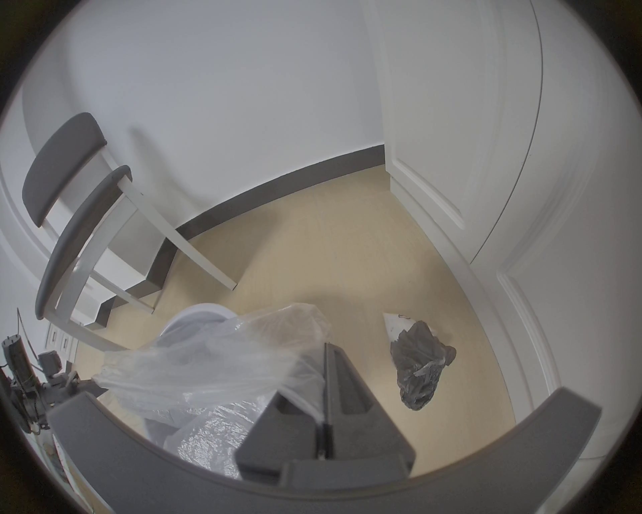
Of the surface at <388, 262> and the surface at <469, 228>, which lies nearer to the camera? -> the surface at <469, 228>
Estimate the real-world distance between the surface at <468, 340> and the surface at <440, 207>. -> about 280 millimetres
Could you estimate how far the surface at <252, 214> is from the camera? -> about 729 millimetres
Length of the straight line joining the surface at <348, 326> and the surface at <388, 262>? -> about 188 millimetres
